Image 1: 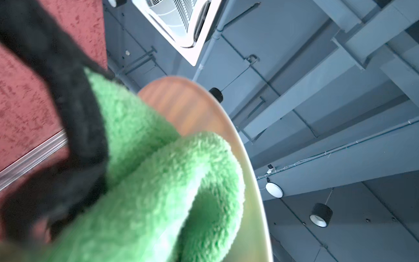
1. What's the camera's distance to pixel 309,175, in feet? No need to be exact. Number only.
8
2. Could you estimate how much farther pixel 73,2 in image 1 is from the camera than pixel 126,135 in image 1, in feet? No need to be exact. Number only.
1
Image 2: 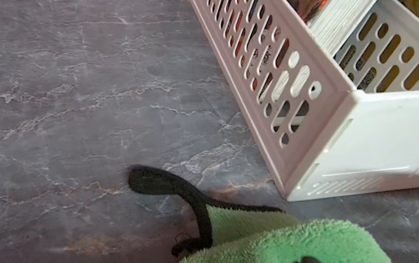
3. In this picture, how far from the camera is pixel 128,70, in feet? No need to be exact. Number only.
1
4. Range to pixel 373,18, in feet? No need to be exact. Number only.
1
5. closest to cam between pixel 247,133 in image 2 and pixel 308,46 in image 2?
pixel 308,46 in image 2
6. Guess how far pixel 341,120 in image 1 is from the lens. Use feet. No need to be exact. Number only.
8
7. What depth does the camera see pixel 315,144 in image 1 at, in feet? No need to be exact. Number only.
8
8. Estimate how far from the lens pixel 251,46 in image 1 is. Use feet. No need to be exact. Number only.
9
